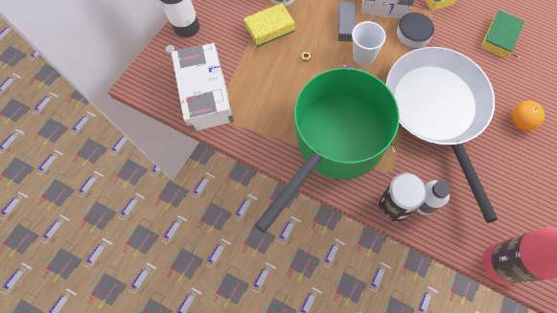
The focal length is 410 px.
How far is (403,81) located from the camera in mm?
905

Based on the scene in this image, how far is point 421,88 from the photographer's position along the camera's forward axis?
35.29 inches

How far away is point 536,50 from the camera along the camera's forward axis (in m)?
0.92

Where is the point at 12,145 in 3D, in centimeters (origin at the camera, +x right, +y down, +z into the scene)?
(-103.1, -5.3, 180.2)

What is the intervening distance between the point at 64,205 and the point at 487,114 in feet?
5.05

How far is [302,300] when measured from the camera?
152.8cm

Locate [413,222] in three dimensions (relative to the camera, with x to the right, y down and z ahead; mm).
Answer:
(271, 132, 803)

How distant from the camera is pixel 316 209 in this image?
1632mm

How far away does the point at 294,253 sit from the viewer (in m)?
1.58

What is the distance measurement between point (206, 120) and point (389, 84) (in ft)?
1.29

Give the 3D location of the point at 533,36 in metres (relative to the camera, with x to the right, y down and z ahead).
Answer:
(0.636, -0.297, 0.931)

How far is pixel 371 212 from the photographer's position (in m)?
0.82

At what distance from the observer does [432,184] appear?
73.3cm

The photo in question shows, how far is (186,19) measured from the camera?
0.92 metres
